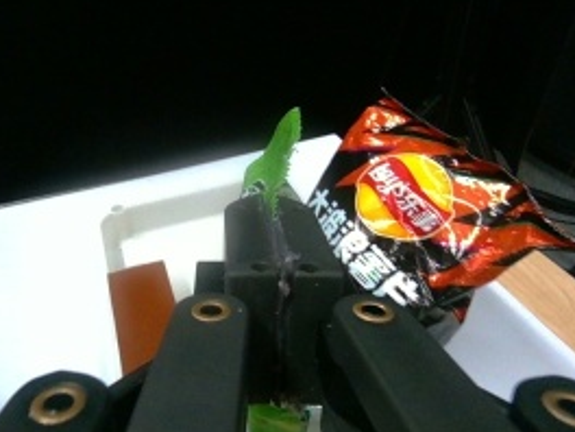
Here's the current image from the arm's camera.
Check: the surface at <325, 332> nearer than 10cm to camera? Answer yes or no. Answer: yes
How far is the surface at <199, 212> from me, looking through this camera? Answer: approx. 51.3cm
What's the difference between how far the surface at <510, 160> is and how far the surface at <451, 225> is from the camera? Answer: approx. 124.0cm
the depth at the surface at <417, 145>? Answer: approx. 31.4cm
